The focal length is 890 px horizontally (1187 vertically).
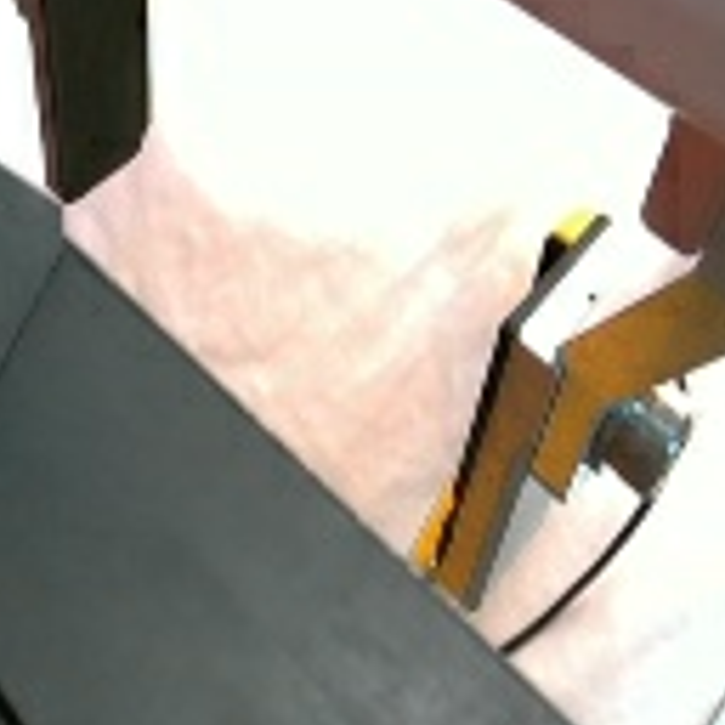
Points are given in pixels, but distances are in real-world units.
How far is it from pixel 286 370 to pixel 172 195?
14.3cm

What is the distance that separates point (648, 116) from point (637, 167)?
2.4 centimetres

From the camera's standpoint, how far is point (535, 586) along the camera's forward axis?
573 mm

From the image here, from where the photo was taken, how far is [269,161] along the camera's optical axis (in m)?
0.65

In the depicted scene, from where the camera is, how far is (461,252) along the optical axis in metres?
0.60

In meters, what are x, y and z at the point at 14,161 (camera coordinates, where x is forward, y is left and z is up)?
(0.770, 0.309, 0.136)

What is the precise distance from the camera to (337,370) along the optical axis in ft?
2.03

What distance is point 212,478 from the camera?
507mm

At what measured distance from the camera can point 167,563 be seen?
0.47 metres

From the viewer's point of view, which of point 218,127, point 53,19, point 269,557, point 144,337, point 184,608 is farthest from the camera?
point 218,127

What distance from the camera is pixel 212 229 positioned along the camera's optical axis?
659 millimetres

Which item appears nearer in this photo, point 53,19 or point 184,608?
point 53,19

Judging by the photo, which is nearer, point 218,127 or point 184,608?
point 184,608

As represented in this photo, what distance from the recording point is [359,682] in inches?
17.54

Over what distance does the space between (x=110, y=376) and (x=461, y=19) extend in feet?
0.95

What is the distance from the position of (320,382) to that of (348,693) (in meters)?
0.22

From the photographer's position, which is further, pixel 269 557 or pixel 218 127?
pixel 218 127

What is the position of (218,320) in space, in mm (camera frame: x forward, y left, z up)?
(648, 106, 23)

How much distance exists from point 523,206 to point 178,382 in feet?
0.76

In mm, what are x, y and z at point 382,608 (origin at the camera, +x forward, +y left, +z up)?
(473, -10, -99)

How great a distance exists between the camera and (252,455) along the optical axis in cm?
52.2

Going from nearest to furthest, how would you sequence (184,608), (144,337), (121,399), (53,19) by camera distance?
(53,19) < (184,608) < (121,399) < (144,337)

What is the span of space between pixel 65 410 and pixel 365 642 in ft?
0.69
